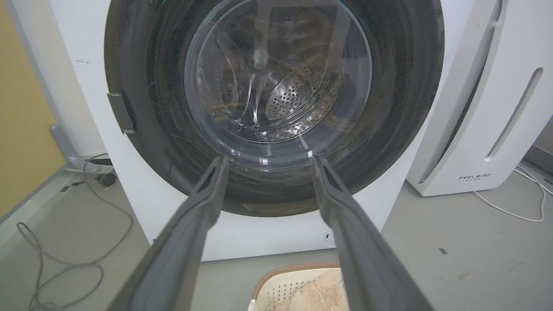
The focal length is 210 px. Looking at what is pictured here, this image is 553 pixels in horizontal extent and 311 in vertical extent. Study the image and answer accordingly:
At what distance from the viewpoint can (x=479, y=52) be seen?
543mm

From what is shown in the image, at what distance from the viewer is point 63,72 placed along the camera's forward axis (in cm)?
73.8

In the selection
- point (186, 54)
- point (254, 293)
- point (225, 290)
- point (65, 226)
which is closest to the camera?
point (186, 54)

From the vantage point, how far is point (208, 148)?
0.39 meters

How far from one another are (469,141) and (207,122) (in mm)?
806

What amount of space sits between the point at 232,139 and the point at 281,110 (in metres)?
0.11

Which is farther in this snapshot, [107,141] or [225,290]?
[225,290]

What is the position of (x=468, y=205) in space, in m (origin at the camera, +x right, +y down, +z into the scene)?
(0.754, 0.216, 0.782)

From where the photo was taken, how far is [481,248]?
62.7 cm

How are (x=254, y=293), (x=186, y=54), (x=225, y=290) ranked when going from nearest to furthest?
(x=186, y=54) → (x=254, y=293) → (x=225, y=290)

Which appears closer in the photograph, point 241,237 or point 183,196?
point 183,196

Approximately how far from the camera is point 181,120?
1.141 ft

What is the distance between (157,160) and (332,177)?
1.120 ft

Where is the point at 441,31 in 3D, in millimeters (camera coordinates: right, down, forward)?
(234, -165, 280)

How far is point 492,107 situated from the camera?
0.59 metres

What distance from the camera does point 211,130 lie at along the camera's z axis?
391 millimetres

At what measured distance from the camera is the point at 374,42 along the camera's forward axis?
327 millimetres

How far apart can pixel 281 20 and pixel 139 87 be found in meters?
0.23

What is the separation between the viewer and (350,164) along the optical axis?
41.1 cm

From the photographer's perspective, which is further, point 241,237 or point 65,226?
point 65,226

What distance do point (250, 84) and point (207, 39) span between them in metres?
0.10

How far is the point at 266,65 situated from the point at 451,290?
73.3cm

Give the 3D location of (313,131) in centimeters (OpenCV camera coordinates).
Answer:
(8.3, -3.7, 44.2)
